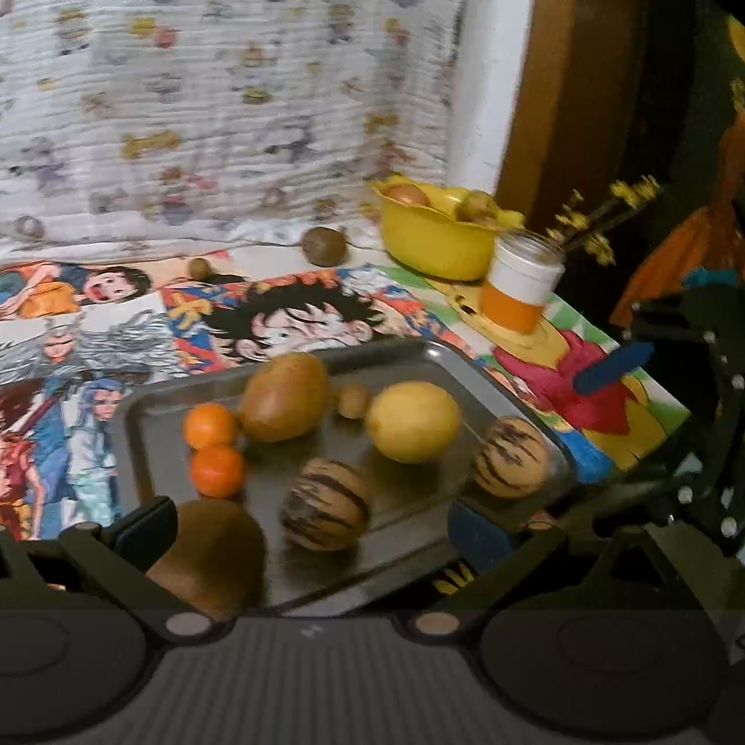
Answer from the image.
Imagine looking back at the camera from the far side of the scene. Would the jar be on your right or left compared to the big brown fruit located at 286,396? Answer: Left
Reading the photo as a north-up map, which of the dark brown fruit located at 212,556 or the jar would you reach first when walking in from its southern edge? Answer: The dark brown fruit
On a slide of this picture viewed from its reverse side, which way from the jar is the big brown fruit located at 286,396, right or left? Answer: Right
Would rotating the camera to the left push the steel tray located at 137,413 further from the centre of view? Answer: No
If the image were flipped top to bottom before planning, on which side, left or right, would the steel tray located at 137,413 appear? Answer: Left
